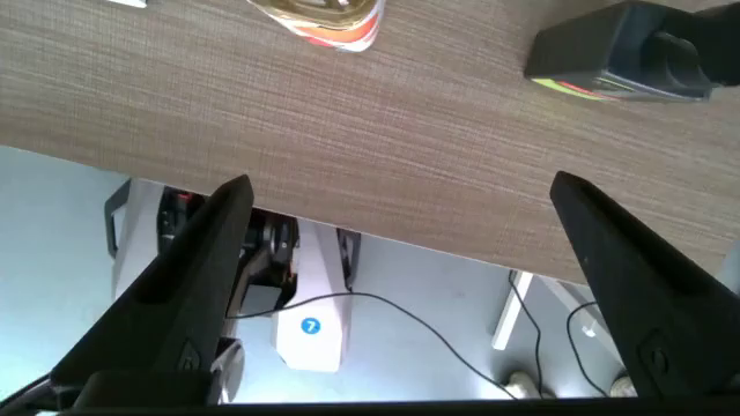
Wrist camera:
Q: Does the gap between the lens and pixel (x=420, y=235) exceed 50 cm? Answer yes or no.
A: No.
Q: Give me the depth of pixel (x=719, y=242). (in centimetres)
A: 31.8 cm.
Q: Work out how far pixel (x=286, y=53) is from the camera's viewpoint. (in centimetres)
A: 26.6 cm.
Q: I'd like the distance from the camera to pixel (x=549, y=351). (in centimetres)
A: 121.7 cm.
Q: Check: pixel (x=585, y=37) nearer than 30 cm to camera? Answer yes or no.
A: Yes.
